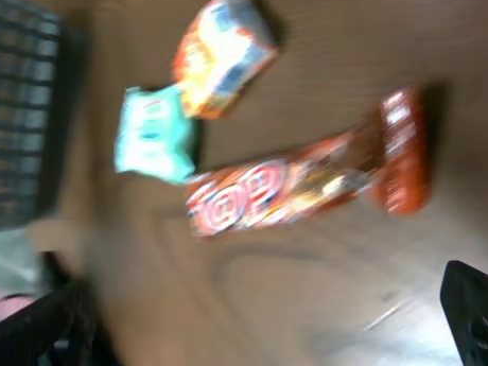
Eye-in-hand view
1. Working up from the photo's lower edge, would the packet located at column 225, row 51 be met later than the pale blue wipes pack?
yes
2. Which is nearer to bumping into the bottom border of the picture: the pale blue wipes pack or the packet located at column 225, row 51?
the pale blue wipes pack
